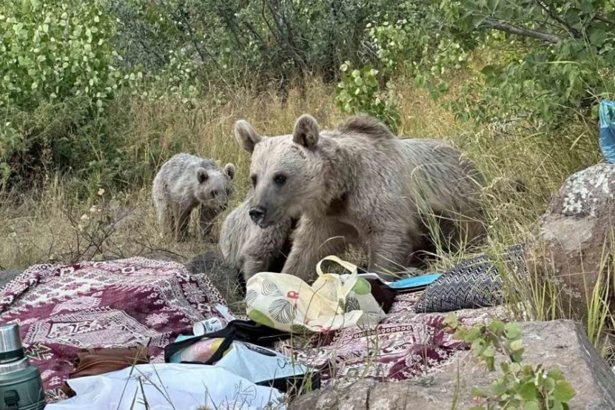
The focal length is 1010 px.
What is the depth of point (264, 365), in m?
3.426
